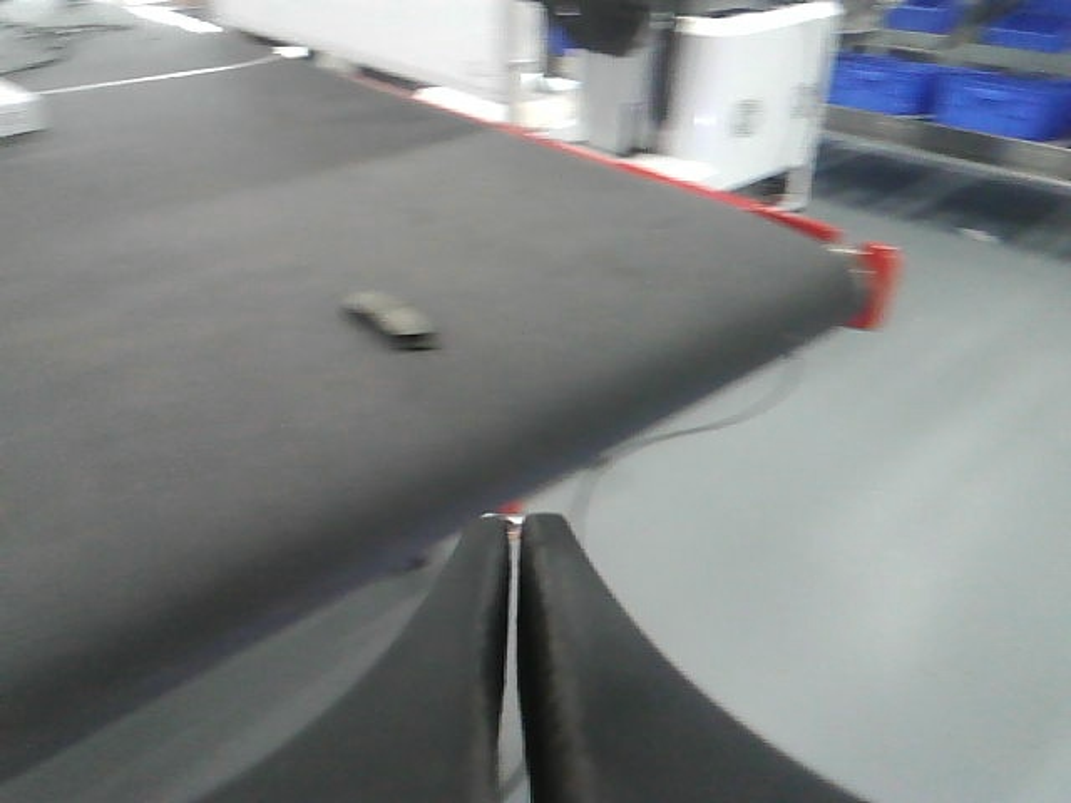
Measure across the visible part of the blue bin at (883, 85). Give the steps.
Actual size ≈ 19.9 cm
Endpoints: (879, 110), (888, 58)
Apparent size = √((888 − 879)² + (110 − 58)²) = 53 px
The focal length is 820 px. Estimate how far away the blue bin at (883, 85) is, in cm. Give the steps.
Depth = focal length × actual size / apparent size = 820 × 19.9 / 53 = 307.9 cm
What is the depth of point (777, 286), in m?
0.790
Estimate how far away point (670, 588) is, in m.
1.563
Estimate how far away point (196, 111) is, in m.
1.357
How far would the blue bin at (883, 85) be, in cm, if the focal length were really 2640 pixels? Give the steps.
Depth = focal length × actual size / apparent size = 2640 × 19.9 / 53 = 991.2 cm
